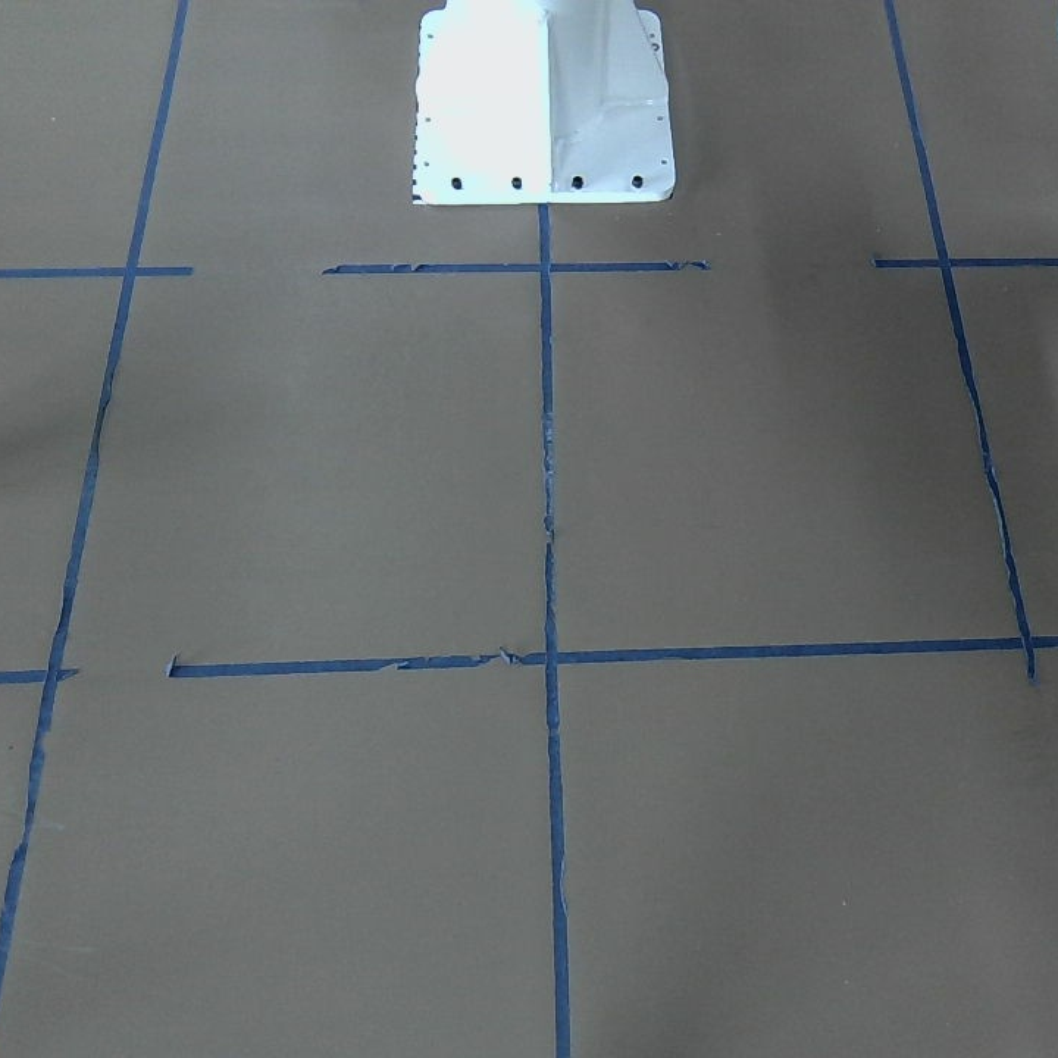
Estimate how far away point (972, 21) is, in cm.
117.3
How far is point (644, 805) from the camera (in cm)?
78.8
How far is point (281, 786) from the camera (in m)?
0.79
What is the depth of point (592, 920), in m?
0.75
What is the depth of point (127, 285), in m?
0.97
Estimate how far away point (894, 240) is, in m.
1.03
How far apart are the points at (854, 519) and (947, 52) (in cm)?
60.5
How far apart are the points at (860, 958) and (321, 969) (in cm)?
39.5
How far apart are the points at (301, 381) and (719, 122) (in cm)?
52.1
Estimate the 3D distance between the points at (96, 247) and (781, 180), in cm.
68.6
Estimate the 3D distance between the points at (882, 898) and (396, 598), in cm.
45.5
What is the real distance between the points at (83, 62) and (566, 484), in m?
0.72
